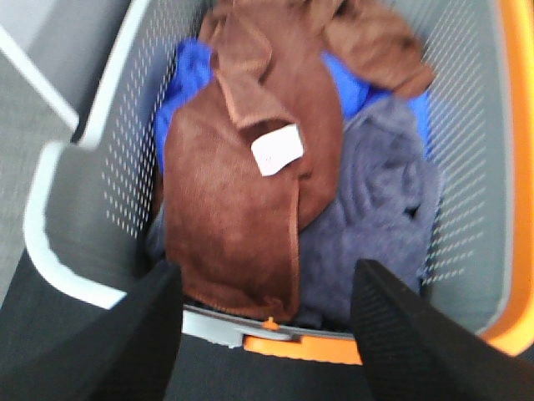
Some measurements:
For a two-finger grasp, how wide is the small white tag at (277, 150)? about 3.6 cm
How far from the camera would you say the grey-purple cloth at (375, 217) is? about 31.9 cm
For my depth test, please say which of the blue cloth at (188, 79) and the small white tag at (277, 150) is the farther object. the blue cloth
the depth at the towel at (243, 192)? about 30.2 cm
